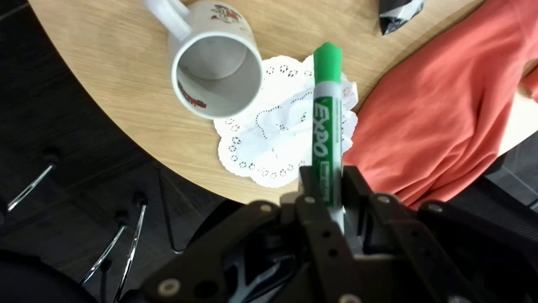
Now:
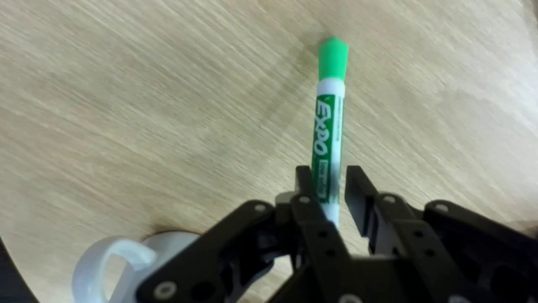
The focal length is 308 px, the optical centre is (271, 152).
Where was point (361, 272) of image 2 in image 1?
on the gripper
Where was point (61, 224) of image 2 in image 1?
[106, 26]
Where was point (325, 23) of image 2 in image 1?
out of view
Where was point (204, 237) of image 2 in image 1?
on the gripper
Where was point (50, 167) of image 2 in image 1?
out of view
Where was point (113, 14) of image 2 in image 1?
out of view
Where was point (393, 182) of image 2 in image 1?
out of view
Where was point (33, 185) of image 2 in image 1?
out of view
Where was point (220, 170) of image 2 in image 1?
out of view
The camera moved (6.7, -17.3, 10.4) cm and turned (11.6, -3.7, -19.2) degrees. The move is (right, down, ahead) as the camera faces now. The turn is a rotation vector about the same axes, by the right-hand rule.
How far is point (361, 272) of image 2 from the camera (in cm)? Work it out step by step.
Same point in image 1: it moves with the camera, so can't triangulate
Depth ≈ 8.8 cm
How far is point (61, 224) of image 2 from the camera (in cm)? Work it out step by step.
Same point in image 1: (106, 26)
Lens distortion: small
With the camera's turn undone = (106, 26) rotated by (-11.6, 3.7, 19.2) degrees = (176, 57)
Disparity in y = 57 - 224 = -167 px
Pixels from centre = 57 - 152 = -95 px
Depth = (focal length · move down - pixels from centre · move ahead) / disparity = (308 · (-17.3) - (-95) · 10.4) / (-167) = (-5328.4 - (-988)) / (-167) = -4340.4 / (-167) = 26.0 cm
